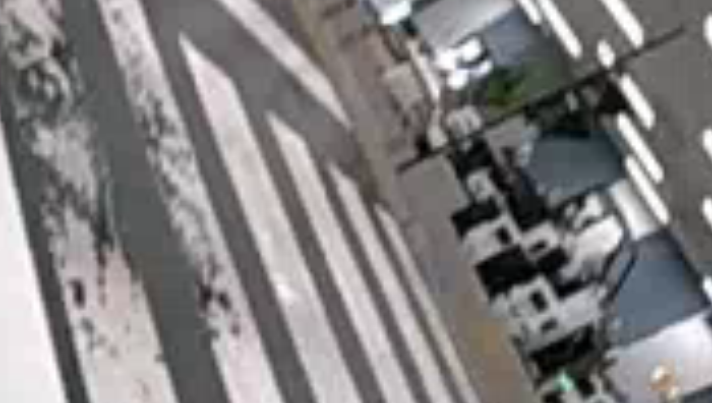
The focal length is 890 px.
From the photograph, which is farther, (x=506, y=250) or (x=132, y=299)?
(x=506, y=250)

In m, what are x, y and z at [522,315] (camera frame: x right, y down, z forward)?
(1.649, 1.153, 9.466)

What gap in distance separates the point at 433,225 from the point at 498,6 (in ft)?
7.569

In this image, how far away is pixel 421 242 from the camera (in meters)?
7.347

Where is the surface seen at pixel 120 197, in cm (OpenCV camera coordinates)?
(-70.0, -1.1, 254.3)

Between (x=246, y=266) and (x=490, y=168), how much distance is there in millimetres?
6189

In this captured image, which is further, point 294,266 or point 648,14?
point 648,14

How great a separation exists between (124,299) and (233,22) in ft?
10.446

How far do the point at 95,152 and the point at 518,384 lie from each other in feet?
17.863

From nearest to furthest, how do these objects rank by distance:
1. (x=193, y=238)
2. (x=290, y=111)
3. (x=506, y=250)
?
1. (x=193, y=238)
2. (x=290, y=111)
3. (x=506, y=250)

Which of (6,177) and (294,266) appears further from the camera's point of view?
(294,266)

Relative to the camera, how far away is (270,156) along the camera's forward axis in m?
4.418

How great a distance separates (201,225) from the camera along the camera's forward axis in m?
3.051

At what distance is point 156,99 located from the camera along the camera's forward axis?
128.28 inches

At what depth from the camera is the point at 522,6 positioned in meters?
8.324

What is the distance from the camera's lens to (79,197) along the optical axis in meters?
2.304

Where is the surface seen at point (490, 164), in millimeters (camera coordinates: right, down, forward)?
(1298, -380, 9160)

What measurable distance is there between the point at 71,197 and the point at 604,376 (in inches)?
329.41

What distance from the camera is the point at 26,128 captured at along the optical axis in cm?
220.7

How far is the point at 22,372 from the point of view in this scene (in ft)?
1.533

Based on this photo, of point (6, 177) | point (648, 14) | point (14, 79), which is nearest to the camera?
point (6, 177)

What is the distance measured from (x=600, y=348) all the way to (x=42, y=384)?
33.216 ft

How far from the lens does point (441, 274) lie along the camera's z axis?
24.290ft
